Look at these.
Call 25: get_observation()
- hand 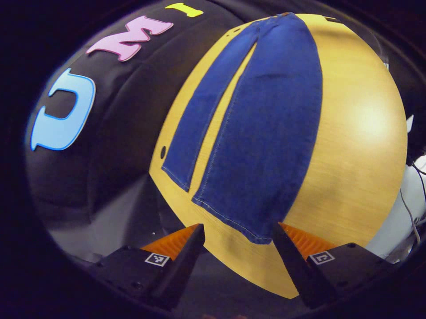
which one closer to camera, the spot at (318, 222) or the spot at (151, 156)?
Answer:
The spot at (318, 222)
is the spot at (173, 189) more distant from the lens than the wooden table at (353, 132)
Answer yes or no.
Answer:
Yes
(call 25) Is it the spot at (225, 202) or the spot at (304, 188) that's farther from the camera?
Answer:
The spot at (225, 202)
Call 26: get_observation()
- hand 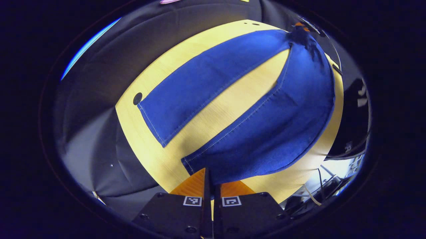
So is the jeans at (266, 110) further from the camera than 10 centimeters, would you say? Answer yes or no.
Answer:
Yes
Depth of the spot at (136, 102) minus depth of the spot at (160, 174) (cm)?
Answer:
7.6 centimeters
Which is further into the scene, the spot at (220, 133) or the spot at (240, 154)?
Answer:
The spot at (220, 133)
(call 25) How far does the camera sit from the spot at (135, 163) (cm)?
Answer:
59.7 centimeters
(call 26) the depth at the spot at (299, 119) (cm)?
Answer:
19.0 centimeters
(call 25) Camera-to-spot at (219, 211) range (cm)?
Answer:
24.6 centimeters
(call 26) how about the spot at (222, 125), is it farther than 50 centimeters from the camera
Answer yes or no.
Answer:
No
